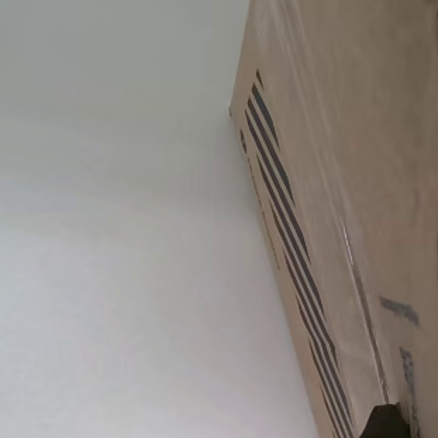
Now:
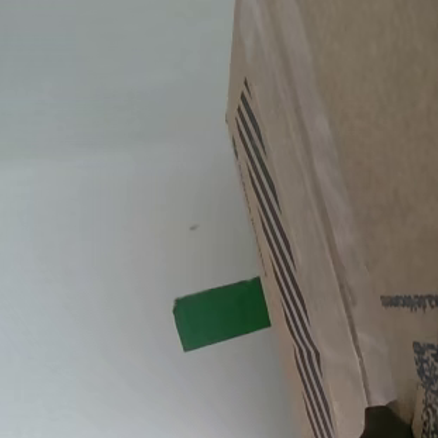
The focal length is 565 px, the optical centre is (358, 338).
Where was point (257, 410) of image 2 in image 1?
[277, 400]
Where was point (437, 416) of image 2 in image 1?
on the gripper
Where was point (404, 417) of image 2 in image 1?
on the gripper
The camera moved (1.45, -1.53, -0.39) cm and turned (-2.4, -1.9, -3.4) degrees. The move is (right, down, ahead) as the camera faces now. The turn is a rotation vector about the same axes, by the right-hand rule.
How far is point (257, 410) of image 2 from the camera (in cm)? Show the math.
Match in image 1: (277, 400)
Lens distortion: small
Corrected for the turn = (277, 400) rotated by (2.4, 1.9, 3.4) degrees = (293, 372)
Disparity in y = 372 − 410 = -38 px
Pixels from centre = 372 − 338 = 34 px
Depth = (focal length × move down − pixels from centre × move ahead) / disparity = (565 × (-1.53) − 34 × (-0.39)) / (-38) = (-864.45 − (-13.26)) / (-38) = -851.19 / (-38) = 22.4 cm
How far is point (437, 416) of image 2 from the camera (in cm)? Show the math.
Match in image 1: it moves with the camera, so can't triangulate
Depth ≈ 8.0 cm
